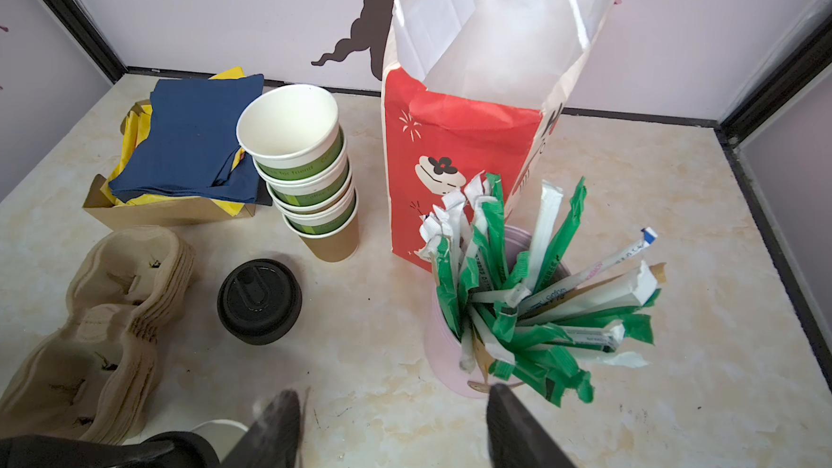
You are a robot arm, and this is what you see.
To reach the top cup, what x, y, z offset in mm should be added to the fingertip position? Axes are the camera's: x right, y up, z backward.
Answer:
(-99, 130, -218)
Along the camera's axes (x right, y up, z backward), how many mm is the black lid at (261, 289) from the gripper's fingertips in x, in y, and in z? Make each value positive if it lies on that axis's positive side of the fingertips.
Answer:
(-147, -23, -267)
